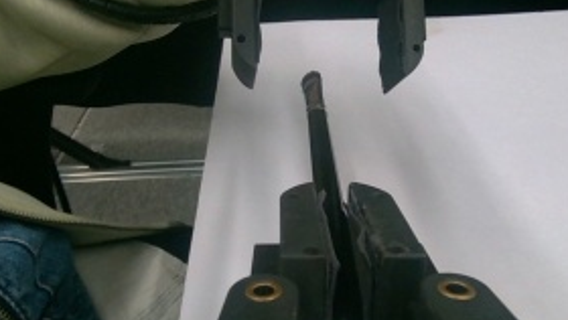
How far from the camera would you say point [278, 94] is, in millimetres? 386 mm, roughly.
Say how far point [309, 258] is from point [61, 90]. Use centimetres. My estimate is 40.5 cm.
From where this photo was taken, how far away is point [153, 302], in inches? Somewhere near 12.8 in.
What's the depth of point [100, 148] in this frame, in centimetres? I'd say 153.6 cm.
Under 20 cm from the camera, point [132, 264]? no
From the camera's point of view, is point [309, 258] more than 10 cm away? no
